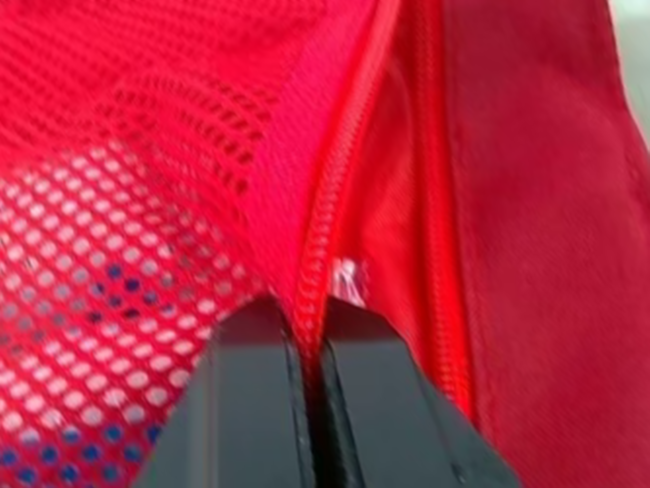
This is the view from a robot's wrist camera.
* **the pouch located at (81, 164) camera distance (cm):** 13.1
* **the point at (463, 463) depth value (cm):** 6.7
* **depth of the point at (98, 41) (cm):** 16.7
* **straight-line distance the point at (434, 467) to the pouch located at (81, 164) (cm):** 9.0
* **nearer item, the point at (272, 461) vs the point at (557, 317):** point at (272, 461)
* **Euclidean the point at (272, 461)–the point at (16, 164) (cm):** 9.6
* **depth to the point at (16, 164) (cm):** 13.8
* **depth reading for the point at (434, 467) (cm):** 6.6
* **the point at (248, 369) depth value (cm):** 7.2
